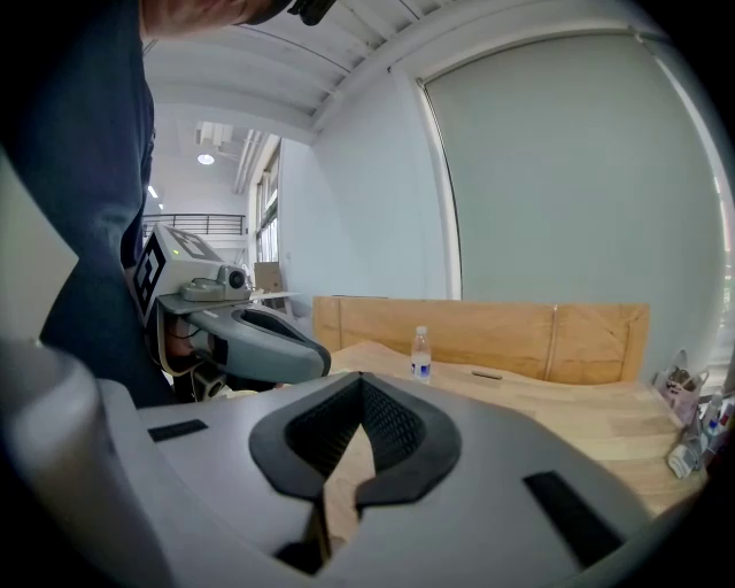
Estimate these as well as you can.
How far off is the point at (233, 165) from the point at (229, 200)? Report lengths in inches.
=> 54.2 in
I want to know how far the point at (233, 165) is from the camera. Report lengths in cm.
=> 466.2 cm
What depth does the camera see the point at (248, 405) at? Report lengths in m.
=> 0.054 m
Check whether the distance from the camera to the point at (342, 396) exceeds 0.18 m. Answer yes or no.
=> No
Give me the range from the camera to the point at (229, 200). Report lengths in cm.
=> 537.6 cm
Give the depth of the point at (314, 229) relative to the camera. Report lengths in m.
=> 1.661 m
